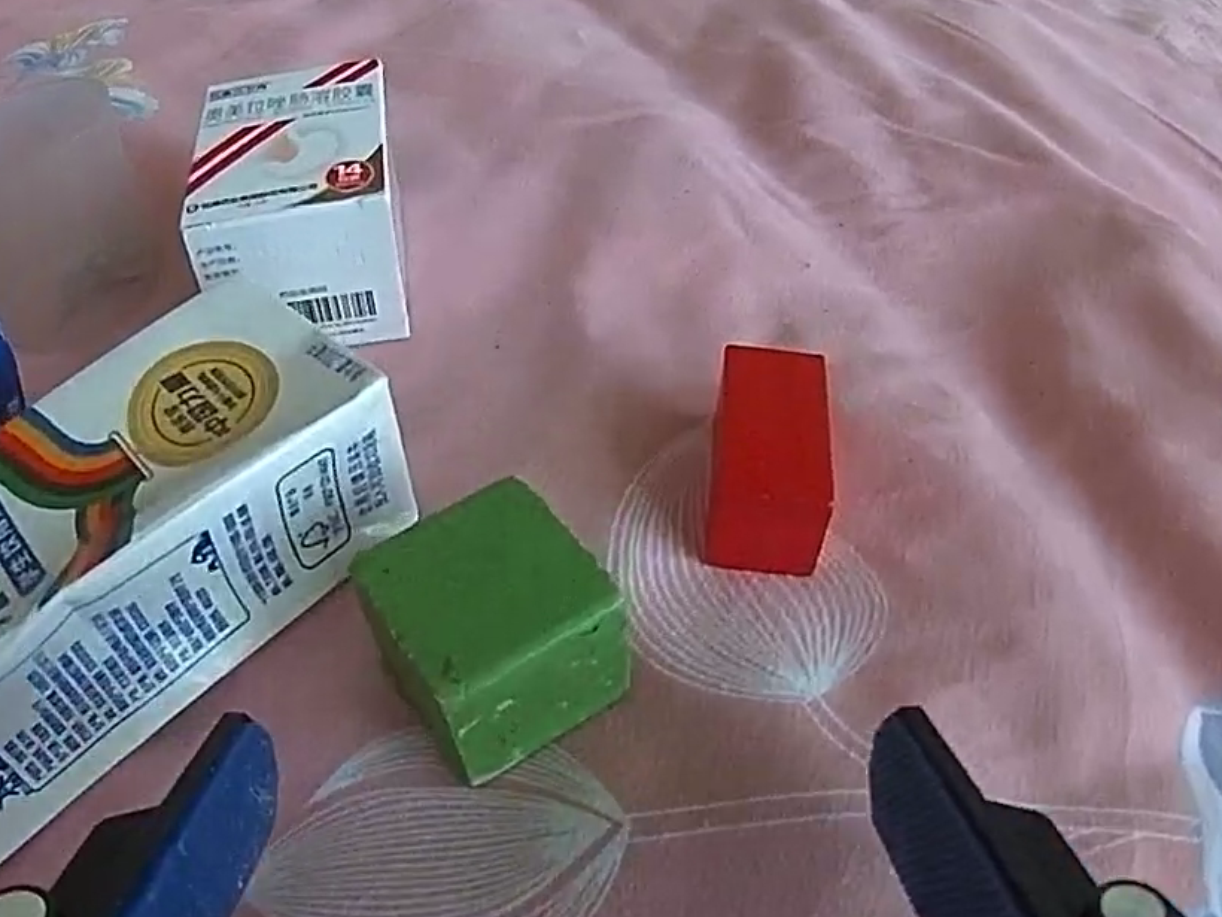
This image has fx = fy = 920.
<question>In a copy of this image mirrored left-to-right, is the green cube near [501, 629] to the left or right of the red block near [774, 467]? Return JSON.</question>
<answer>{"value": "right"}</answer>
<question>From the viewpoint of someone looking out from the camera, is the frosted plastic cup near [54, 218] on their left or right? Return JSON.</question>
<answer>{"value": "left"}</answer>
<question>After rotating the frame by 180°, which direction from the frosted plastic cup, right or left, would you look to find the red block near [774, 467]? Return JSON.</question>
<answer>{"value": "left"}</answer>
